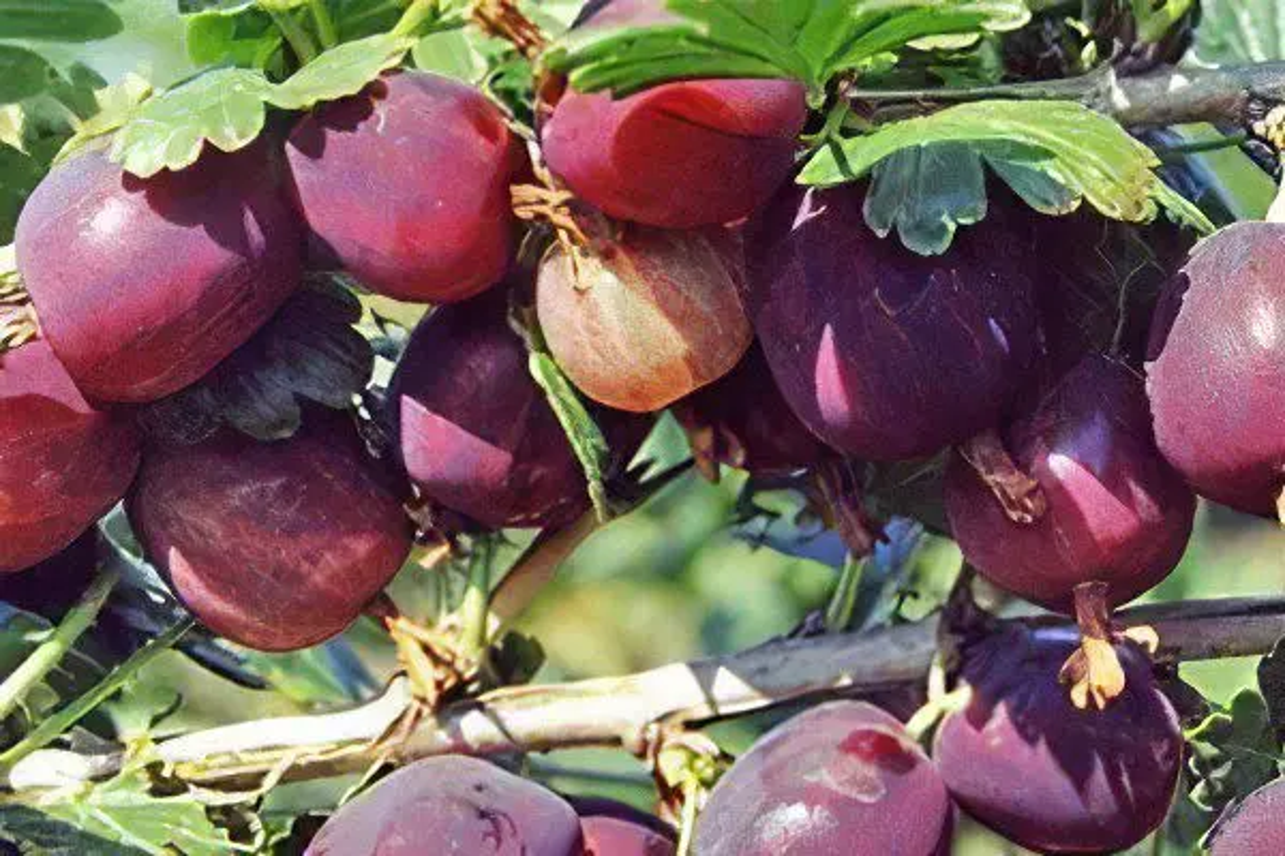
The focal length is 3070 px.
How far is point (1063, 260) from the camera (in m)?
0.214
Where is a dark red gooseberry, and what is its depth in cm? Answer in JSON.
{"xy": [889, 326], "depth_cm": 20.2}
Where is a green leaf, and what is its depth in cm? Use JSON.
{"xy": [1026, 153], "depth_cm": 20.3}
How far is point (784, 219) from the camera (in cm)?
20.8
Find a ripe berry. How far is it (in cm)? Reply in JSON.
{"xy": [1226, 369], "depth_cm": 19.7}
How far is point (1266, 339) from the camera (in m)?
0.196
